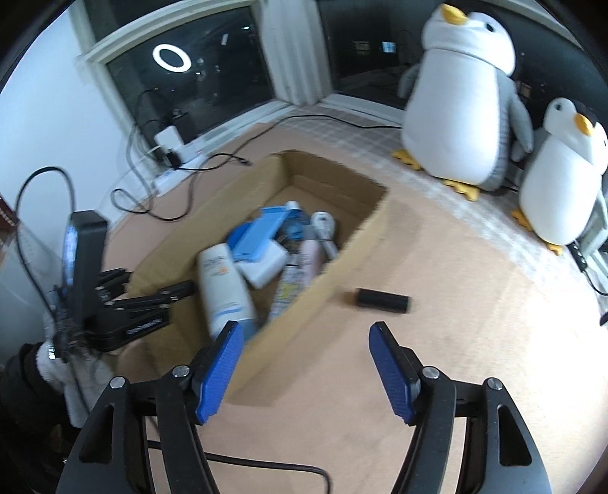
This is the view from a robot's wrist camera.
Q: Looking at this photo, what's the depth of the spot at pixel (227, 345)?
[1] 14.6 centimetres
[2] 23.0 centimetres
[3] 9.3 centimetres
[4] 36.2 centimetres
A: [3]
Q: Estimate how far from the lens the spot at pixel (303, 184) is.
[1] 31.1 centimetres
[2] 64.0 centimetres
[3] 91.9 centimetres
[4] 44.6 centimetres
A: [1]
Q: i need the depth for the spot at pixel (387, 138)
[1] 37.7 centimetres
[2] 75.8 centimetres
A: [1]
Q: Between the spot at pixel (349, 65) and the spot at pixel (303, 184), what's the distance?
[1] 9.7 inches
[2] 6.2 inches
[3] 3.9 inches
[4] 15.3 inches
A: [4]
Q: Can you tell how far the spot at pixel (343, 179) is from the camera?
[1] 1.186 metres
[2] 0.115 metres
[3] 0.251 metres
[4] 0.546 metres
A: [3]
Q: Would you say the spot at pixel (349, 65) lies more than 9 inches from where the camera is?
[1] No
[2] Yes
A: [2]
